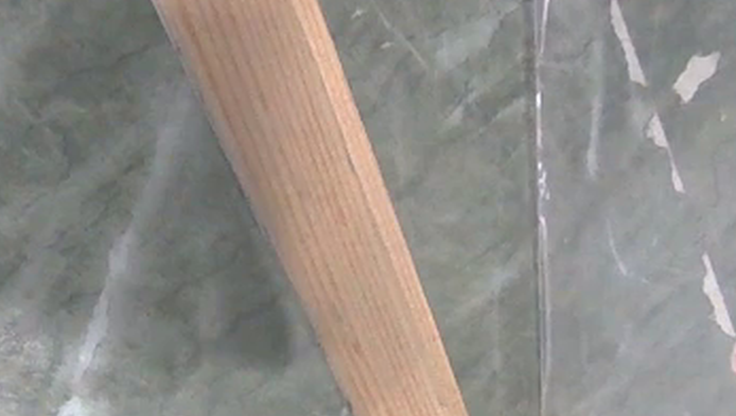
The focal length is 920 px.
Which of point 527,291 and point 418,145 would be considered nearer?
point 418,145

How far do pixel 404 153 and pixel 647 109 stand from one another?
43mm

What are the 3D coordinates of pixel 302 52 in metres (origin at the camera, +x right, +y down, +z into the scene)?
(-0.010, -0.022, 0.133)

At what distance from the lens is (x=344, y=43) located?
0.138 metres

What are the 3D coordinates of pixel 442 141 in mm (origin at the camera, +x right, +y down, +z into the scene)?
(12, -10, 150)

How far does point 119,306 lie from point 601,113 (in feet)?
0.280

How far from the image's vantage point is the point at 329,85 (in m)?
0.136

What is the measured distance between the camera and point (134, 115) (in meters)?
0.132

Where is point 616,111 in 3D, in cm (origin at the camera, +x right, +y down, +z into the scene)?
(4.1, -1.5, 15.9)

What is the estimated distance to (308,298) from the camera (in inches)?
5.96

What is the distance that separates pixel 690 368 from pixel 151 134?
124 millimetres

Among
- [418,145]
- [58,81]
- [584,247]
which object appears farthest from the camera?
[584,247]

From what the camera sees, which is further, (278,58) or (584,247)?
(584,247)

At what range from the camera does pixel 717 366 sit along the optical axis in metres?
0.197

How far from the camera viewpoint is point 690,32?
0.514 feet

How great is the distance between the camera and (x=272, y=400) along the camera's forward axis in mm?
163

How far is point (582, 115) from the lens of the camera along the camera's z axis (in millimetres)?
157

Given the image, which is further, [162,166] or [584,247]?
[584,247]

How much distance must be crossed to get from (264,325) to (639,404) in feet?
0.286

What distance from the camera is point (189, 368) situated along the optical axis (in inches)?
6.08

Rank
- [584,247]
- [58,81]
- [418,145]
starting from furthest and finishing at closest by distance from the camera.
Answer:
[584,247], [418,145], [58,81]

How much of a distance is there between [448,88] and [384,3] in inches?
0.69
